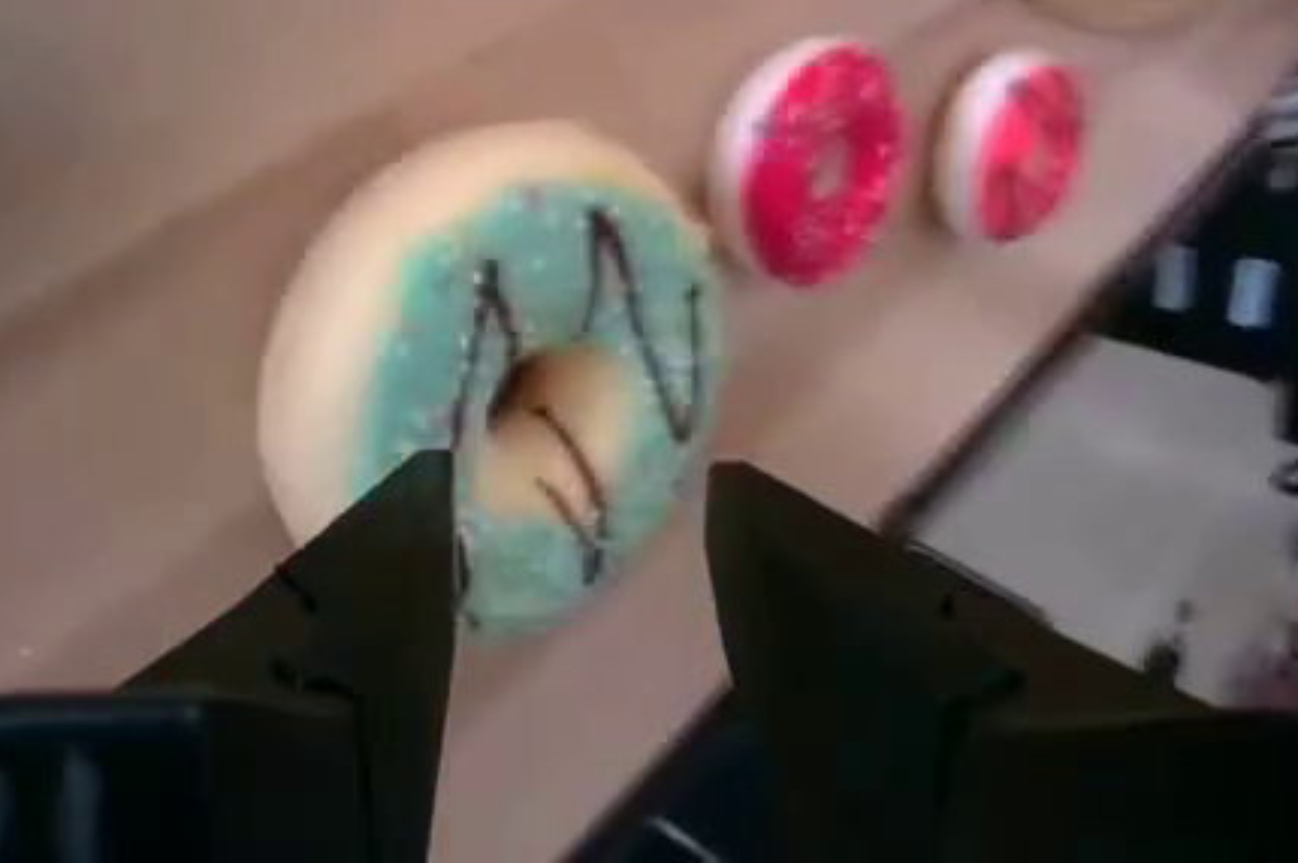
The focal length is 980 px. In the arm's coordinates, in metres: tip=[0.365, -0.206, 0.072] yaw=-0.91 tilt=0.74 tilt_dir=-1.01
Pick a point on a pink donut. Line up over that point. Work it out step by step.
Pink donut: at (810, 152)
Where the gripper would land: (427, 403)
Offset right in the image ≈ 0.095 m
Offset up in the image ≈ 0.018 m
Image right, in the arm's axes = (cos(yaw), sin(yaw)) = (cos(-0.91), sin(-0.91)) = (0.614, -0.790)
Image up, in the arm's axes = (-sin(yaw), cos(yaw)) = (0.790, 0.614)
Move = offset right × image right + offset up × image up = 0.095 × (0.614, -0.790) + 0.018 × (0.790, 0.614) = (0.073, -0.064) m
Target = tip + move = (0.365, -0.206) + (0.073, -0.064) = (0.438, -0.270) m
Length of the move = √(0.073² + (-0.064)²) = 0.097 m
Lined up before the move (within 0.02 m)? 0.097 ≥ 0.02, so no
